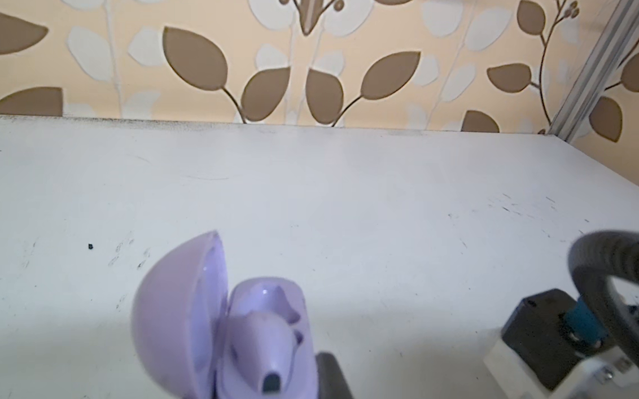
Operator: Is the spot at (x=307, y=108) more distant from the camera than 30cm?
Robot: yep
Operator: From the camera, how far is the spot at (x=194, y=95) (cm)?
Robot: 56.0cm
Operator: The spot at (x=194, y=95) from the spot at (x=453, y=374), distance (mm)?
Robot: 471mm
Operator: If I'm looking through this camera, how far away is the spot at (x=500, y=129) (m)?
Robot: 0.821m
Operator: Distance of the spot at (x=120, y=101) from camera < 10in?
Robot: nope
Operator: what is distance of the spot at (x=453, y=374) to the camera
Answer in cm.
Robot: 32.6cm
